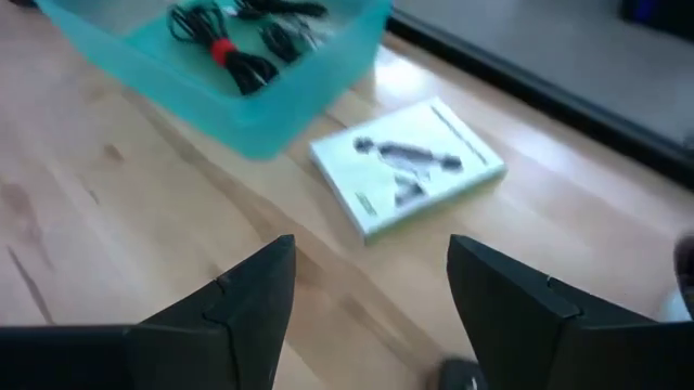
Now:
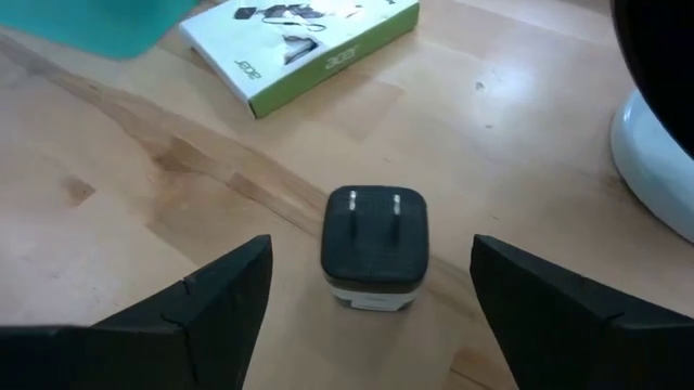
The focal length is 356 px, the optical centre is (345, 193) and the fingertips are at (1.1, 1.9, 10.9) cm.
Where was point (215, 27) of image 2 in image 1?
[341, 156]
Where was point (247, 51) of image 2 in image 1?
[365, 186]
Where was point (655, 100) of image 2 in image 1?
out of view
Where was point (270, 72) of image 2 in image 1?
[384, 211]
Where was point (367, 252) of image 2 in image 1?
out of view
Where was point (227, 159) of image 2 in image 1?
[340, 279]
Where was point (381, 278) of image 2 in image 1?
out of view
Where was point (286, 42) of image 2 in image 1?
[397, 183]
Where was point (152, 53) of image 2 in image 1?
[279, 159]
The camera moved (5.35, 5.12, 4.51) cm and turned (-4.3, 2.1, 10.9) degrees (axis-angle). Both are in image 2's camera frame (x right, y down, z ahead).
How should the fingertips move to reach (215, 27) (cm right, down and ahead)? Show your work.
In image 1: (341, 156)
Lens distortion: small
With the camera's turn undone = (341, 156) rotated by (4.3, -2.1, -10.9) degrees = (318, 132)
Shift in y = 132 - 27 = 105 px
Pixels from centre = 132 - 193 = -61 px
Depth = (focal length · move down - pixels from centre · move ahead) / shift = (356 · 5.12 - (-61) · 4.51) / 105 = (1822.72 - (-275.11)) / 105 = 2097.83 / 105 = 20.0 cm
Right of the camera = (x - centre x) · depth / focal length = (215 - 345) · 20.0 / 356 = -7.3 cm
Down from the camera = (y - centre y) · depth / focal length = (27 - 193) · 20.0 / 356 = -9.3 cm
Offset = (right, down, depth) - fingertips = (-7.3, -9.3, 20.0) - (1.1, 1.9, 10.9) = (-8.4, -11.2, 9.1) cm
Is that point where the fingertips would close? no
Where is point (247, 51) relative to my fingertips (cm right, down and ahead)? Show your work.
In image 1: (365, 186)
Lens distortion: small
With the camera's turn undone = (365, 186) rotated by (4.3, -2.1, -10.9) degrees = (348, 157)
Shift in y = 157 - 51 = 106 px
Pixels from centre = 157 - 193 = -36 px
Depth = (focal length · move down - pixels from centre · move ahead) / shift = (356 · 5.12 - (-36) · 4.51) / 106 = (1822.72 - (-162.36)) / 106 = 1985.08 / 106 = 18.7 cm
Right of the camera = (x - centre x) · depth / focal length = (247 - 345) · 18.7 / 356 = -5.1 cm
Down from the camera = (y - centre y) · depth / focal length = (51 - 193) · 18.7 / 356 = -7.5 cm
Offset = (right, down, depth) - fingertips = (-5.1, -7.5, 18.7) - (1.1, 1.9, 10.9) = (-6.2, -9.4, 7.8) cm
Is that point where the fingertips would close? no
